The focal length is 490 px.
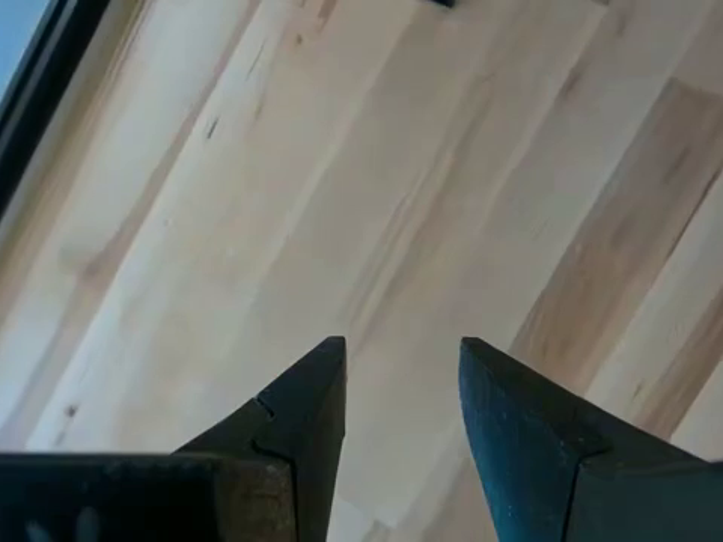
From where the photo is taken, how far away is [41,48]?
307 mm

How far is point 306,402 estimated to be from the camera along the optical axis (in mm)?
73

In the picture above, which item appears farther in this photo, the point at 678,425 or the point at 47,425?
the point at 47,425

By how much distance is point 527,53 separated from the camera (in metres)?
0.259

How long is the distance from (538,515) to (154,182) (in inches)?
11.54

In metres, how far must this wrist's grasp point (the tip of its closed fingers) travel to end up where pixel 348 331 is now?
0.165

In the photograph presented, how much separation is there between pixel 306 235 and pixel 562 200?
0.140 metres

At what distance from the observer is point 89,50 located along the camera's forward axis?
1.040 ft

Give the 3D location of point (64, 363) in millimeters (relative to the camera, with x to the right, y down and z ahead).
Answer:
(-190, 59, 310)

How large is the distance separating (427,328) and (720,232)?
0.152m

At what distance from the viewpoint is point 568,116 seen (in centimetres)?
25.3

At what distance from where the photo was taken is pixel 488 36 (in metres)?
0.264

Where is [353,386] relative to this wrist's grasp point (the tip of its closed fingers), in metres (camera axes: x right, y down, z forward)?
(-0.015, 0.044, 0.161)

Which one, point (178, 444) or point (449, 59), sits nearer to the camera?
point (449, 59)

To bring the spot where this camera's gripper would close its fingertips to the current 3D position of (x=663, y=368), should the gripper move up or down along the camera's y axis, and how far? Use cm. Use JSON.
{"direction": "down", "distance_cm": 2.8}

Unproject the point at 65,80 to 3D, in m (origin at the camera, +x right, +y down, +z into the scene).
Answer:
(-0.193, -0.124, 0.317)

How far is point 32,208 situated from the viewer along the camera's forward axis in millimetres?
321

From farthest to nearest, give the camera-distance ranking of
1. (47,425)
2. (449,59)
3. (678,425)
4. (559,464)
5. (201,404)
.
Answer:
1. (47,425)
2. (201,404)
3. (449,59)
4. (678,425)
5. (559,464)

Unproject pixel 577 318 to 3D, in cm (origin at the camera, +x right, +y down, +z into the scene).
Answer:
(11.0, 2.4, 24.8)

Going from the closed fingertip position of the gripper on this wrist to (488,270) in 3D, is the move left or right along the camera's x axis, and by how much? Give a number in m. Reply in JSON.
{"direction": "right", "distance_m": 0.057}

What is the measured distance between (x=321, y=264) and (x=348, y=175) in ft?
0.172

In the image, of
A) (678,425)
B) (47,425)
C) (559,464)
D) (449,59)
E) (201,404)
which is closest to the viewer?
(559,464)

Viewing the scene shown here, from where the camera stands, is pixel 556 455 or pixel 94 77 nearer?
pixel 556 455

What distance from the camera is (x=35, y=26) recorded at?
1.021 ft

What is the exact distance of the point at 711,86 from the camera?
0.785ft

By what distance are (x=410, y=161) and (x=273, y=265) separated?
0.098 meters

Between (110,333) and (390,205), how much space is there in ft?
0.628
